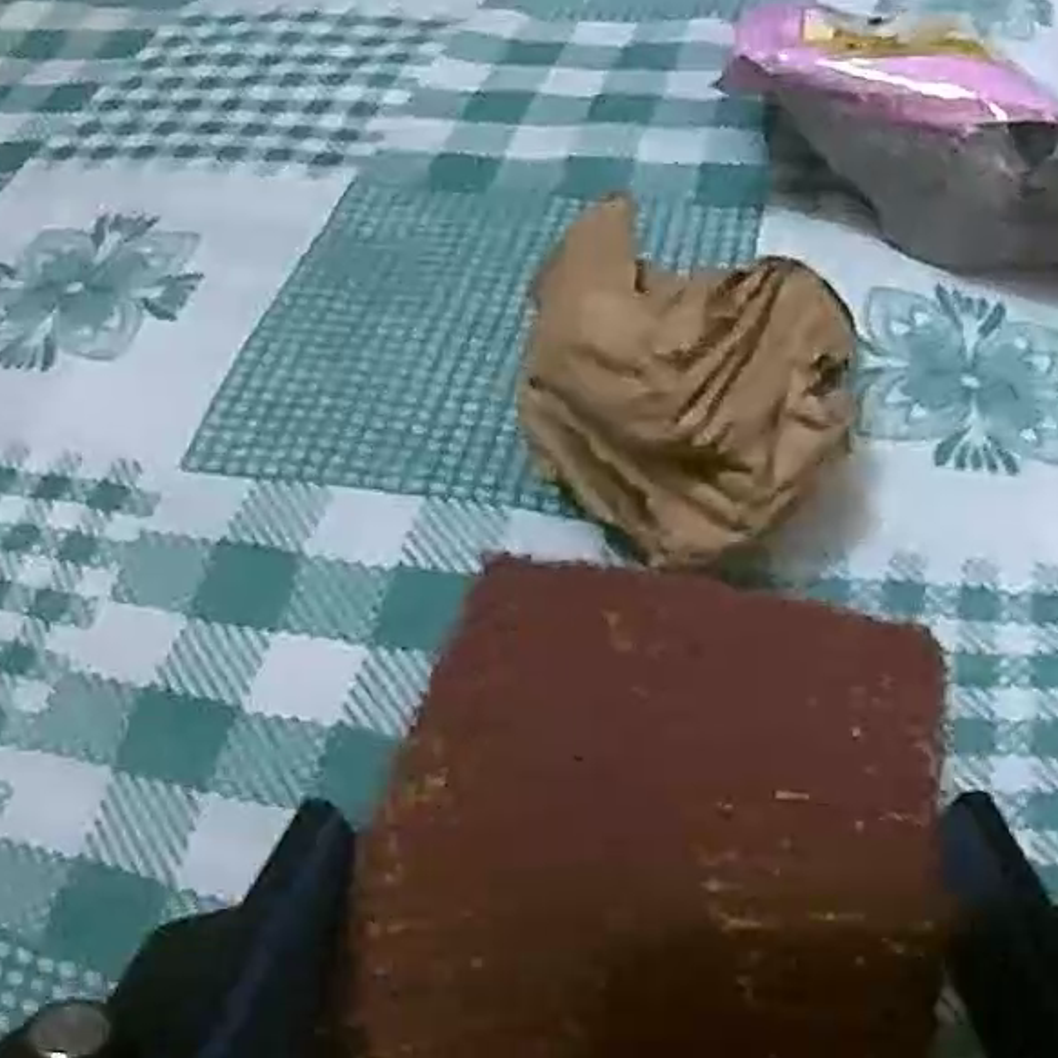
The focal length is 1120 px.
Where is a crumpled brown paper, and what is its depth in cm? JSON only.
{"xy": [688, 404], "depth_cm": 13.0}
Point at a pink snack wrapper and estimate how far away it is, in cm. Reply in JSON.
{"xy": [998, 159], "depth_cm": 16.9}
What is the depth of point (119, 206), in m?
0.202
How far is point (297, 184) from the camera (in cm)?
20.7
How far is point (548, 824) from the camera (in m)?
0.116
